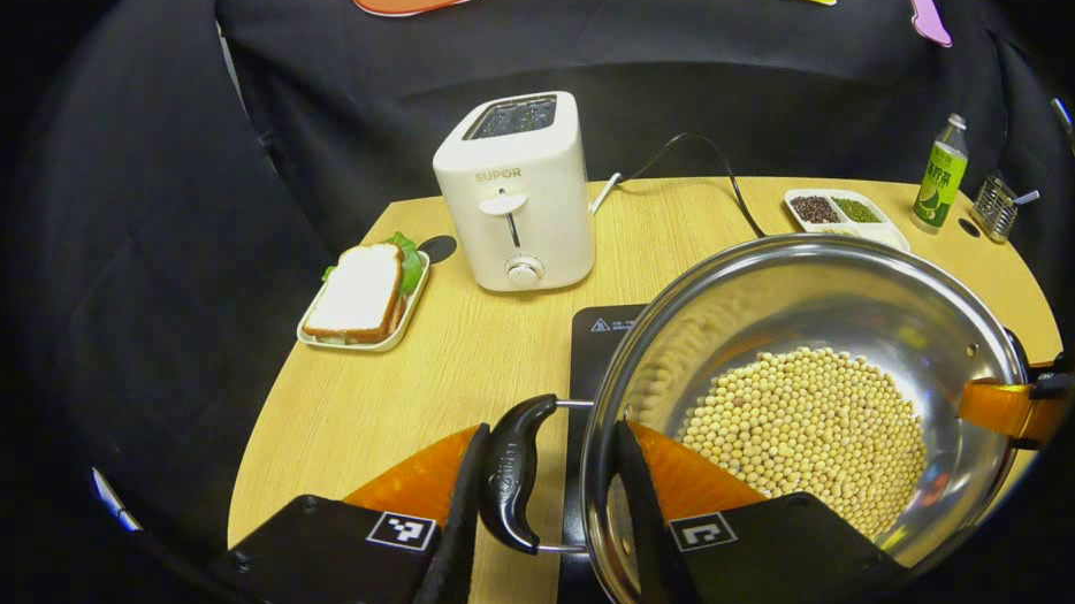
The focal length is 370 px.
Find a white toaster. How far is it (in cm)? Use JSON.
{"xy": [508, 158], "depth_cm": 25.0}
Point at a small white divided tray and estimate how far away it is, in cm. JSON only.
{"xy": [851, 227], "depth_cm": 35.2}
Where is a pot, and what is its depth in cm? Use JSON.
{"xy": [794, 290], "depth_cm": 18.6}
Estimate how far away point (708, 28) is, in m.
0.38
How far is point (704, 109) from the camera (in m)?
0.47
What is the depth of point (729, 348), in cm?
19.4
